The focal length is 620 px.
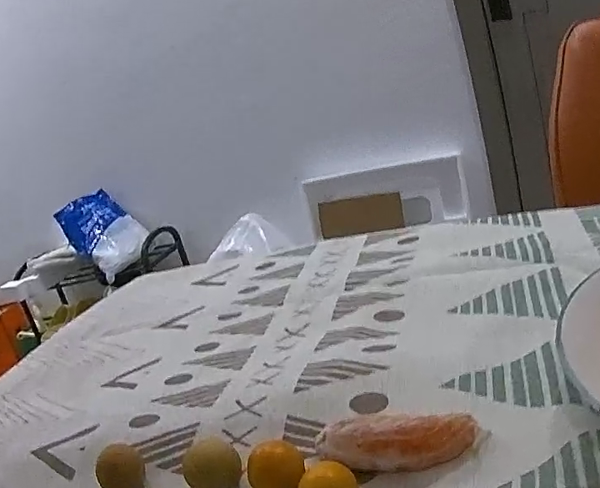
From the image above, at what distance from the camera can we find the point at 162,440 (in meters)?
0.305

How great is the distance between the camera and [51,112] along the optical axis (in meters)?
2.025

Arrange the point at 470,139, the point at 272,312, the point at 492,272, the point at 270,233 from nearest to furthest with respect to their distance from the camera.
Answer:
the point at 492,272 < the point at 272,312 < the point at 470,139 < the point at 270,233

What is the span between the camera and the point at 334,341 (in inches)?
14.15

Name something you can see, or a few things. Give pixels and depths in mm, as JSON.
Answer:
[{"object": "white plate", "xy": [593, 322], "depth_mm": 252}]

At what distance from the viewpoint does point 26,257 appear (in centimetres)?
227.1

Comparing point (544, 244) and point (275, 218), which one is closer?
point (544, 244)

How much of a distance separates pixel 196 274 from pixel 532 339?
0.360m

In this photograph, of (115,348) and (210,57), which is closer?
(115,348)

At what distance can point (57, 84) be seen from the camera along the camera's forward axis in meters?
1.983

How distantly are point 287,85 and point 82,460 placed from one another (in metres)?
1.563

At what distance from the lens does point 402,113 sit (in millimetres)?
1690

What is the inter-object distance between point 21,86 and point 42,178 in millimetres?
349

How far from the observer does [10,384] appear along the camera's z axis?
0.462 m

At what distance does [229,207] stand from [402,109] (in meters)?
0.621

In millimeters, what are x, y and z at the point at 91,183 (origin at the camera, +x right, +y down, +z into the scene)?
(-721, -225, 2079)

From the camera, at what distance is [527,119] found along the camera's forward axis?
157.5 centimetres

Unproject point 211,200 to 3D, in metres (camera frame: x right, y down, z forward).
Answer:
(-0.280, -0.141, 1.963)
